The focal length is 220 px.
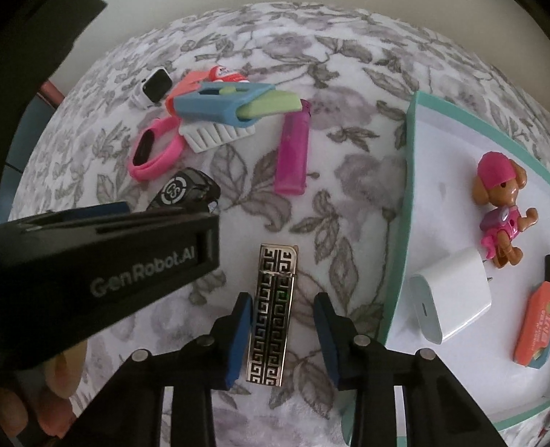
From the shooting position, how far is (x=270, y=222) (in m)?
0.140

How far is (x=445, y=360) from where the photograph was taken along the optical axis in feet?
0.302

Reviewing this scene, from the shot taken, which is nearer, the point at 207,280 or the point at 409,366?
the point at 409,366

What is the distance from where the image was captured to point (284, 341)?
10.6 cm

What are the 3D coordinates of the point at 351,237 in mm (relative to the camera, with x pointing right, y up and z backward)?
(46, -8, -129)

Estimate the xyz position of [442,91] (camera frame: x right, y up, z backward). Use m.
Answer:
(0.166, 0.139, -0.148)

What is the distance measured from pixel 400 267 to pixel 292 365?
8.3 centimetres

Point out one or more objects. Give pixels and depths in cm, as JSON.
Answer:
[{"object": "teal-rimmed white tray", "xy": [400, 268], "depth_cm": 9.6}, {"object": "white charger", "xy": [451, 297], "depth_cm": 8.1}, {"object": "gold-and-black patterned lighter", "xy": [273, 311], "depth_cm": 11.0}, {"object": "grey floral cloth", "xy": [350, 75], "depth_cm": 16.7}]

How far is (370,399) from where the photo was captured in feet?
0.150

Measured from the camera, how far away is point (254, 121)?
0.117 m

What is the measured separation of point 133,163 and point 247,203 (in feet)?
0.360

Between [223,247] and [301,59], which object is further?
[301,59]

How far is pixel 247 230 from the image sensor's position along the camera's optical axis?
141mm

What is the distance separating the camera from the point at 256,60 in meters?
0.193

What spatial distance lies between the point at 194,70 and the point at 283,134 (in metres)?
0.169

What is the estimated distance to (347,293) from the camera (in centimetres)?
12.0

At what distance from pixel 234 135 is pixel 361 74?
0.442ft

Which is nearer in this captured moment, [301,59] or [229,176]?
[229,176]
